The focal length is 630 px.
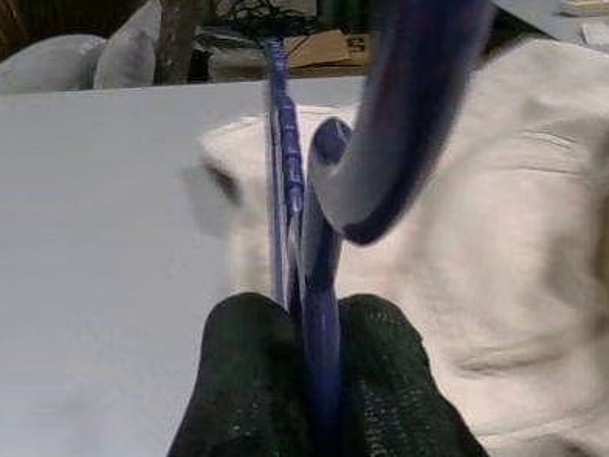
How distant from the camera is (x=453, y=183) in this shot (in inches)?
14.07

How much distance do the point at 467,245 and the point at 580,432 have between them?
0.137 meters

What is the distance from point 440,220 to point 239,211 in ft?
0.444

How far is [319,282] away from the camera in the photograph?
76mm

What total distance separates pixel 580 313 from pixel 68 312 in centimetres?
25.2

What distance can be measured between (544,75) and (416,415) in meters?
0.409

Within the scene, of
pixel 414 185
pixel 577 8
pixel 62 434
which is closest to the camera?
pixel 414 185

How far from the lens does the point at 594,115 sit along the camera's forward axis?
38.9cm

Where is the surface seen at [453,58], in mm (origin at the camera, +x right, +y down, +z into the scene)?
(15, -17, 66)

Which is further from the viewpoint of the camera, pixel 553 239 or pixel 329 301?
pixel 553 239

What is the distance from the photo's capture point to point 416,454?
0.061 metres

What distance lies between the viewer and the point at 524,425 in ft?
0.649

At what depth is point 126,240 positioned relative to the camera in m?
0.401

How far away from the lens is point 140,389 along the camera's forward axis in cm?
27.8

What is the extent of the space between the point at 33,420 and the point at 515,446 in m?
0.197

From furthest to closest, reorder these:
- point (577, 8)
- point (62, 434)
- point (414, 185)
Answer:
1. point (577, 8)
2. point (62, 434)
3. point (414, 185)

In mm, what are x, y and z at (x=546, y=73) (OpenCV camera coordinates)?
(157, -100, 429)

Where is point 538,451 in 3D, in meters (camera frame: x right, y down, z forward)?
(0.064, 0.061, 0.172)

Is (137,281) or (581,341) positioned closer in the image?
(581,341)

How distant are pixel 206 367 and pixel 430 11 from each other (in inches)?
1.80

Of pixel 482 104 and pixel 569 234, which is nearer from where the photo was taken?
pixel 569 234

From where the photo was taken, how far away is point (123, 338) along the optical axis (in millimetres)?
312

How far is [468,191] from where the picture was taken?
0.343 m
